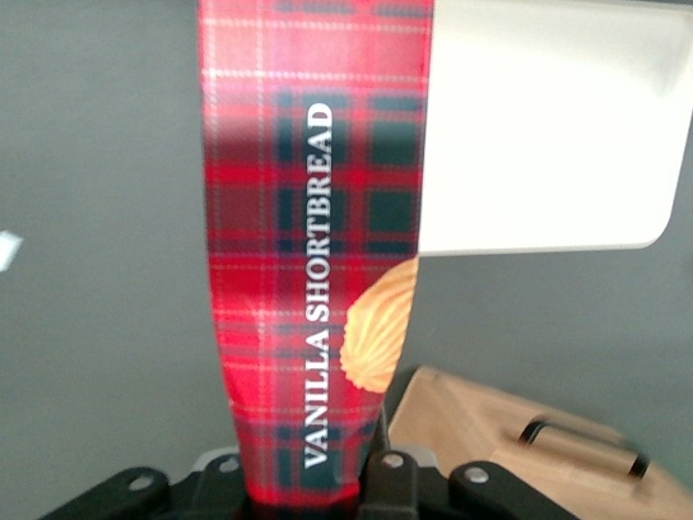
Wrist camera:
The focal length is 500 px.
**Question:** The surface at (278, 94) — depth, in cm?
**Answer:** 8.1 cm

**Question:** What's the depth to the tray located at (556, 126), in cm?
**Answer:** 53.7 cm

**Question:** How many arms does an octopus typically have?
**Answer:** An octopus typically has eight arms.

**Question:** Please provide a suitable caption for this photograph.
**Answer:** A robotic gripper is positioned at a red tartan package of vanilla shortbread above a grey surface.

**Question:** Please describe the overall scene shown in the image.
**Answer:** A glossy red tartan package with white lettering and a picture of a biscuit occupies the centre of the view, with the black parts of a gripper at the lower edge. Behind it, a white, flat object with rounded corners is visible at the upper right, and a light wooden object with a dark handle is at the lower right. The background is a plain grey surface.

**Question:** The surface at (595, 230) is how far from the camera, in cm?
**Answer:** 58.7 cm

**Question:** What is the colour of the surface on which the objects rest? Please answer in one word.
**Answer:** Grey

